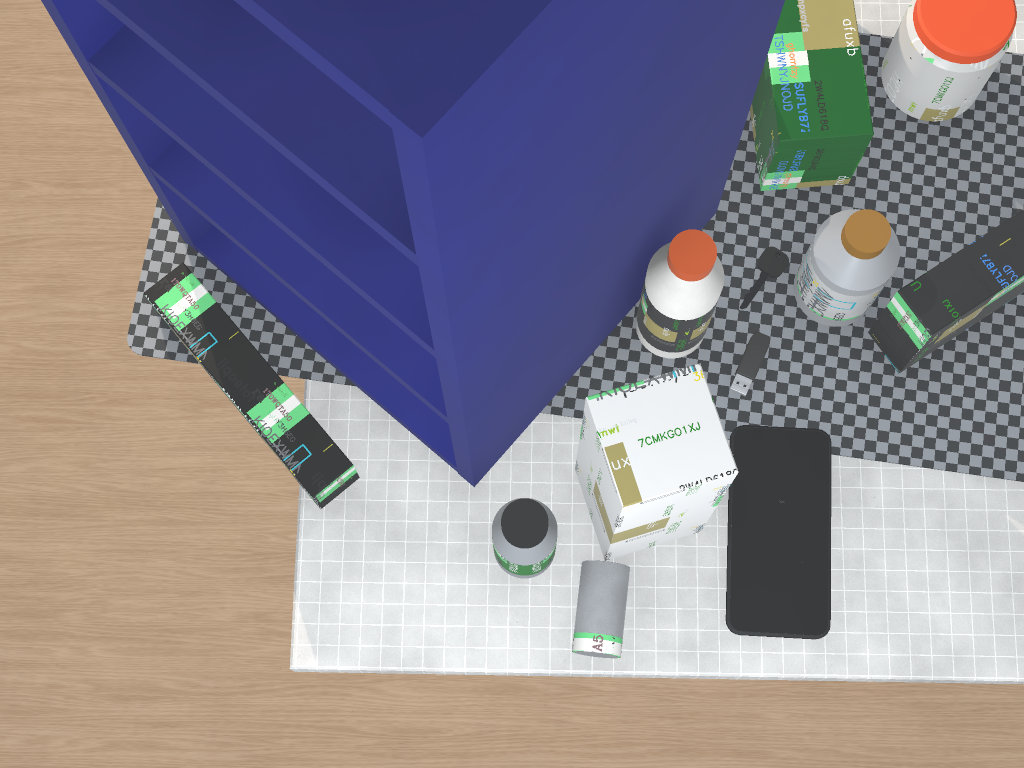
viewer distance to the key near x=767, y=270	114.9 cm.
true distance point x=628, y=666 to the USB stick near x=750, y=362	22.9 cm.
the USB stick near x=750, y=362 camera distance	112.5 cm.
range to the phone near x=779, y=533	109.5 cm.
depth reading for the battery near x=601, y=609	106.0 cm.
